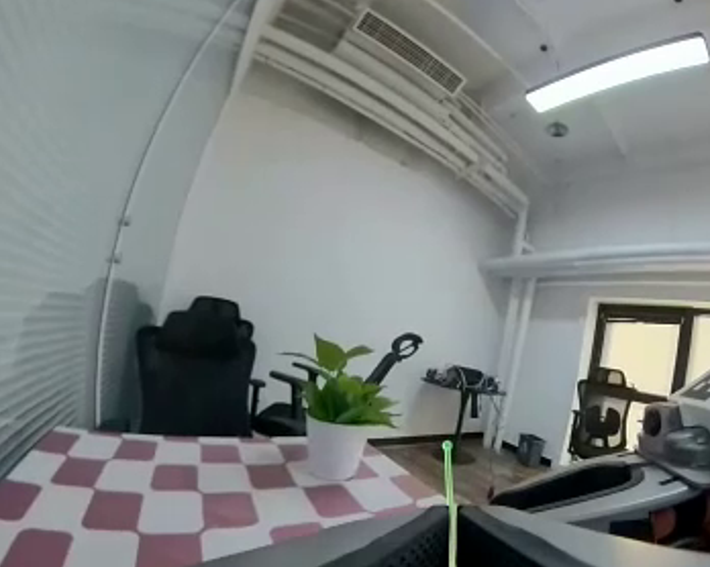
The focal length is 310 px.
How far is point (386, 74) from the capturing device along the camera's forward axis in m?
2.284

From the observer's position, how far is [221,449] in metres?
0.504

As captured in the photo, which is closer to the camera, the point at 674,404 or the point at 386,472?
the point at 674,404

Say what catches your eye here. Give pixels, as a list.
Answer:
- stick (447, 466)

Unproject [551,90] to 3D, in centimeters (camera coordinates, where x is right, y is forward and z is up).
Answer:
(124.4, 177.8, 145.6)

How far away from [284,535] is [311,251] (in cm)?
240.9

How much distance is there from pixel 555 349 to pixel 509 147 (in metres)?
2.289

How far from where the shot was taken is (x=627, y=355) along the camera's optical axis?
2234 millimetres

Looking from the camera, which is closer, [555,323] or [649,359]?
[649,359]

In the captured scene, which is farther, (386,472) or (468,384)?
(468,384)

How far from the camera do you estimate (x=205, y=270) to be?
2.238m

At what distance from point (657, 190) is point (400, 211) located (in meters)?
2.605

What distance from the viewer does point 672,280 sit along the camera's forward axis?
6.348 ft

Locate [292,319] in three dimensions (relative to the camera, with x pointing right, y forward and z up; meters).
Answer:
(-0.493, 2.498, -0.271)

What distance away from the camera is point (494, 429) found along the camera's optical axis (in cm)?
304.9

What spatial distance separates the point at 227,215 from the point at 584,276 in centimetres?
341.7

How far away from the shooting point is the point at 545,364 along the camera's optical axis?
2.826m

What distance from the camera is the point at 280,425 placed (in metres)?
1.331
